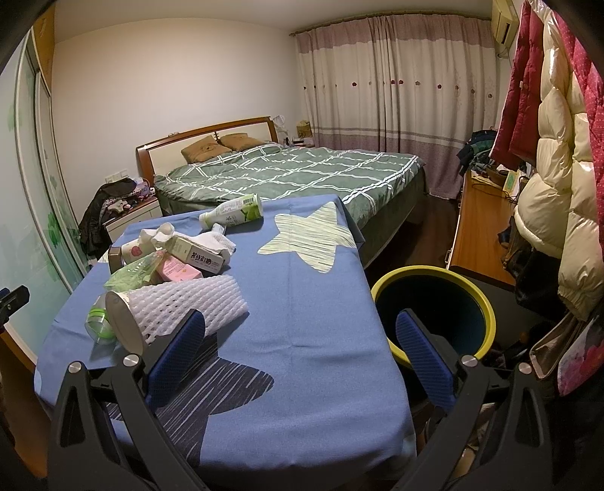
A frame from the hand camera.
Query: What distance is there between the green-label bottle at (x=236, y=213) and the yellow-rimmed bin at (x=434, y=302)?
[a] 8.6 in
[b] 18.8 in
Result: [b]
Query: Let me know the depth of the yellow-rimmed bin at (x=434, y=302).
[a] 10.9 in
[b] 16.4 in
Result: [b]
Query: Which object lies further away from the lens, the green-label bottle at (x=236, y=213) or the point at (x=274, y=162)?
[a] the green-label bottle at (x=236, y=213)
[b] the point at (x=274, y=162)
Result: [b]
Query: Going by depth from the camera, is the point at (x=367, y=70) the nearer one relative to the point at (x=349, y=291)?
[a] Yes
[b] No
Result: [b]
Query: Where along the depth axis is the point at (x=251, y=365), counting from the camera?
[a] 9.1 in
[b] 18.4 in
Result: [a]
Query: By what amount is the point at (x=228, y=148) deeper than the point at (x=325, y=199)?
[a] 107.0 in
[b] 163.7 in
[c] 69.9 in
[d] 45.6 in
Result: [c]
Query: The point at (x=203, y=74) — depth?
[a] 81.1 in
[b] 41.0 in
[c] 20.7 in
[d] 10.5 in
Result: [a]
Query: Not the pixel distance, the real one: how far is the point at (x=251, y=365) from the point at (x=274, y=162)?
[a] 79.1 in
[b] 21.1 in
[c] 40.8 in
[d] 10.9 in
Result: [a]
